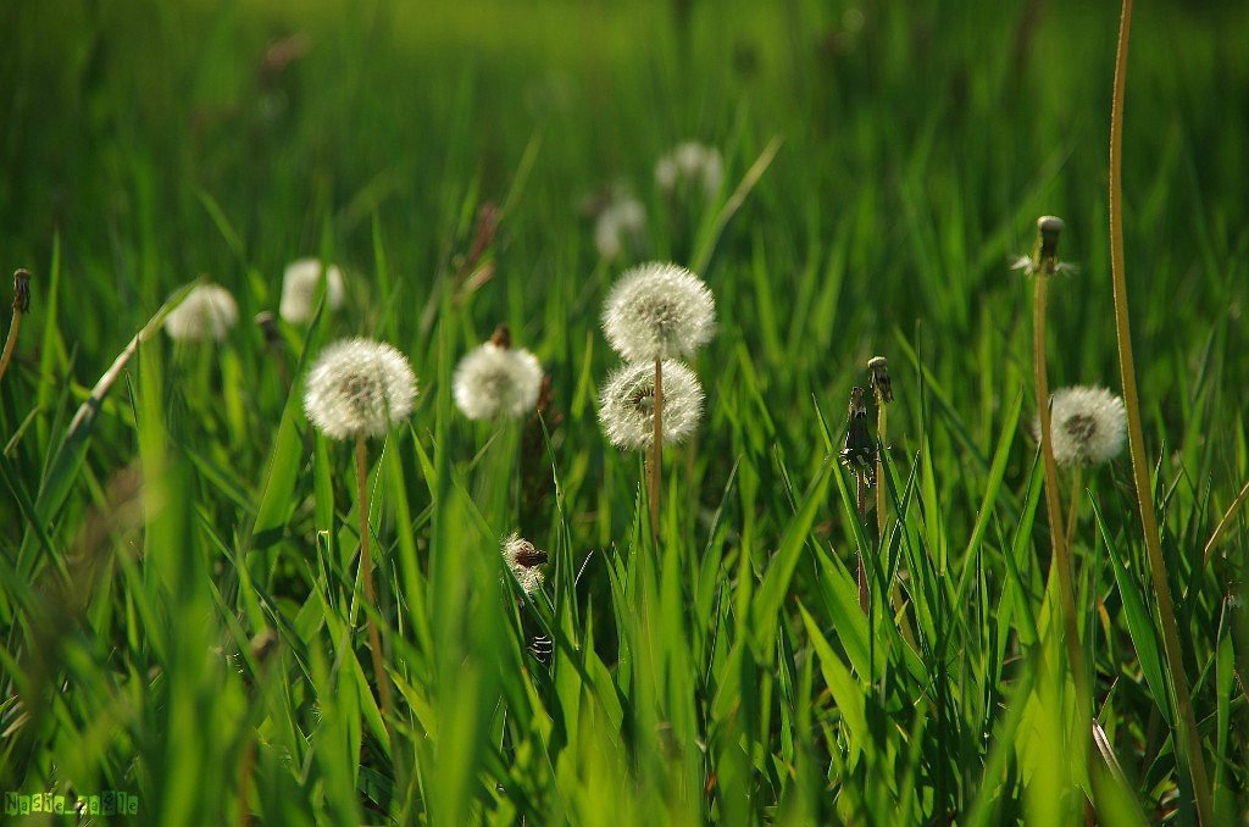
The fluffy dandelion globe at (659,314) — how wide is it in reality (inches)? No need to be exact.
2 inches wide.
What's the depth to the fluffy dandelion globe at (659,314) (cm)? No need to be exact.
About 59 centimeters.
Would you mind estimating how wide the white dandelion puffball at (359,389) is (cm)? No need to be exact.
4 centimeters
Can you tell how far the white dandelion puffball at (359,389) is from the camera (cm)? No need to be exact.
It's roughly 58 centimeters from the lens.
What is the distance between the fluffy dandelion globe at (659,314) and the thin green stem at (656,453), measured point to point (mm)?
Just about 72 millimeters.
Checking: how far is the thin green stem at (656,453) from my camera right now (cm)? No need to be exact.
Maybe 54 centimeters.
